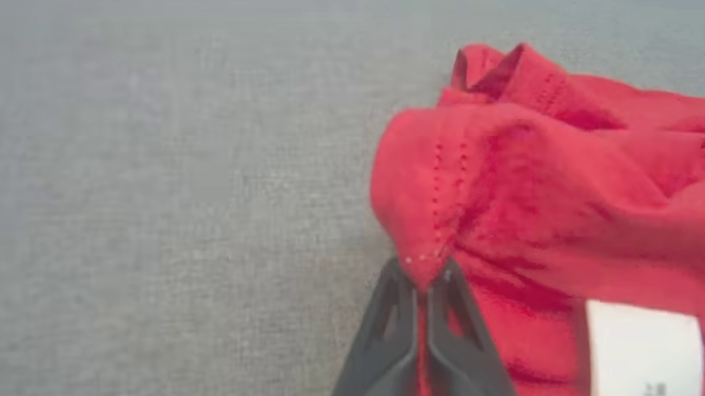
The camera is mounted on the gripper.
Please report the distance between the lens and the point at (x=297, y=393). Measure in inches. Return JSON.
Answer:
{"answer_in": 5.4}
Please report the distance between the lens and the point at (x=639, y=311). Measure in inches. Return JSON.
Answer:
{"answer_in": 4.0}
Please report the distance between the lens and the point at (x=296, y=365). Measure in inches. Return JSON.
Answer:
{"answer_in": 5.6}
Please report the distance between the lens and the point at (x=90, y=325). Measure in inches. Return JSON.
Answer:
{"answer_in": 5.9}
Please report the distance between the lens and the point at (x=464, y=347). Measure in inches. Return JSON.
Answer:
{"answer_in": 3.0}
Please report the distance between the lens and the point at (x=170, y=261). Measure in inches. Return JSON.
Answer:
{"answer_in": 6.4}
